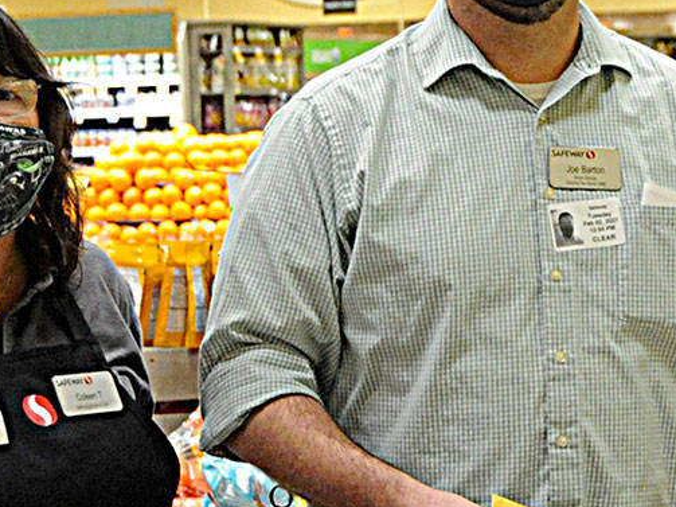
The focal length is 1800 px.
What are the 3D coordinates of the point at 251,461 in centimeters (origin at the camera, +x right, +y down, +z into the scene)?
(-9, 23, 198)

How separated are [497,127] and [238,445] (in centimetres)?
46

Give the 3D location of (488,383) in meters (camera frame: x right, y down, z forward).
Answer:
(0.17, 0.14, 1.98)

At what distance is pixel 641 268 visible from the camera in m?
2.03

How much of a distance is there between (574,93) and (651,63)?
0.14 meters

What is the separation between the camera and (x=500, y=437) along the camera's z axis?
198cm

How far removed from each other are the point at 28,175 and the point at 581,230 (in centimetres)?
69

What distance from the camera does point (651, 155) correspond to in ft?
6.78

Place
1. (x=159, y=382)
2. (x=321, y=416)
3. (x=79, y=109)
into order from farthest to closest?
(x=79, y=109) → (x=159, y=382) → (x=321, y=416)

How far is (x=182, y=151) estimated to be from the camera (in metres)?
9.67

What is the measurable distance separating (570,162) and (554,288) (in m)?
0.15

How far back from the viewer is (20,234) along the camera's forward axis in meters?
2.35

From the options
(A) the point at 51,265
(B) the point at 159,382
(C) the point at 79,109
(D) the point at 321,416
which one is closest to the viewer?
(D) the point at 321,416

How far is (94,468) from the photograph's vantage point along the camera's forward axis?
7.24 ft

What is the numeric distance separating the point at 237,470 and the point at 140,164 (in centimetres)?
625

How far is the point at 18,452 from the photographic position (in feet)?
7.08

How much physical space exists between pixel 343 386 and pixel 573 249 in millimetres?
302

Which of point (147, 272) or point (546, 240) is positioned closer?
point (546, 240)

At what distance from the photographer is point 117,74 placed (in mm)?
14623

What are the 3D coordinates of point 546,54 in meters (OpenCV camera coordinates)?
(0.24, -0.23, 2.05)

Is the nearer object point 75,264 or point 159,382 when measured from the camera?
point 75,264

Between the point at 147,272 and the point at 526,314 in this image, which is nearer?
the point at 526,314

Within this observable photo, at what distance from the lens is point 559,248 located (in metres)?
2.00
